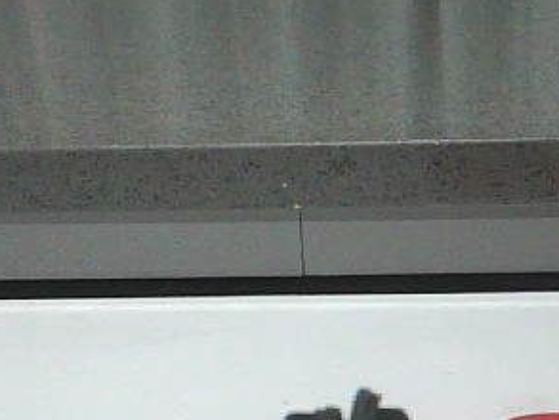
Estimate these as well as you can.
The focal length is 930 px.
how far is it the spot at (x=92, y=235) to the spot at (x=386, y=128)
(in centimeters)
18.8
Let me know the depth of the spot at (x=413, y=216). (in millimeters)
546
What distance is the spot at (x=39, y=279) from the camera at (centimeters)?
59.4
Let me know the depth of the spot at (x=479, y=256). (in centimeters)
55.5
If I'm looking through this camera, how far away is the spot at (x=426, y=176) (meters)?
0.527
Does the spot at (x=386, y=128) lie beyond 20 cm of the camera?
Yes
